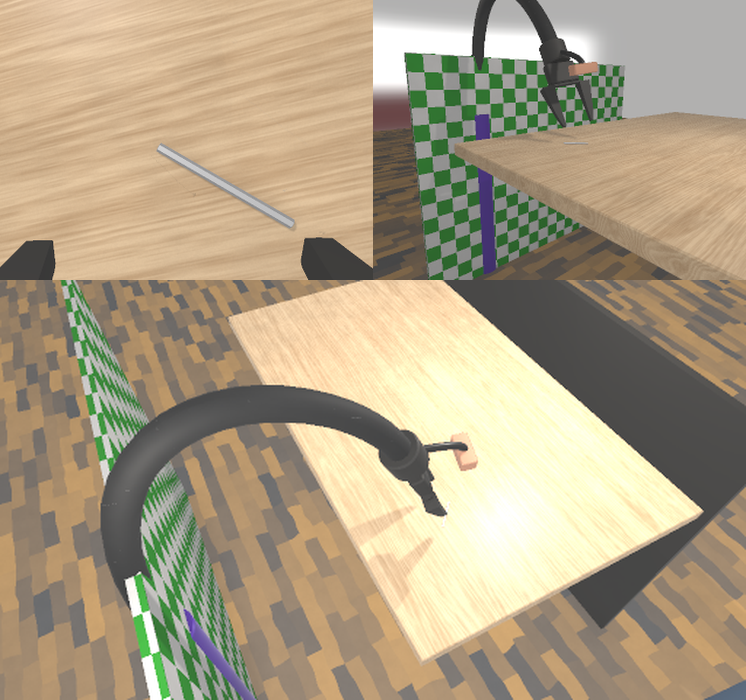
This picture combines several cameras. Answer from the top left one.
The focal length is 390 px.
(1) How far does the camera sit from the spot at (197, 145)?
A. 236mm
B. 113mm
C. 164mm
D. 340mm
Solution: C.
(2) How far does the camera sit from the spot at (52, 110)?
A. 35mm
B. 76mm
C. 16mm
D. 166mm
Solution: D.
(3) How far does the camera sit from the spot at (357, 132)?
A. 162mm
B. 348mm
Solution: A.
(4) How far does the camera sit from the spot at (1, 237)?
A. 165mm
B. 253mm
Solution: A.
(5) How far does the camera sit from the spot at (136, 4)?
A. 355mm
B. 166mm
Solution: B.
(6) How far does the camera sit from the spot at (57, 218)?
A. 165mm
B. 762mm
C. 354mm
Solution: A.
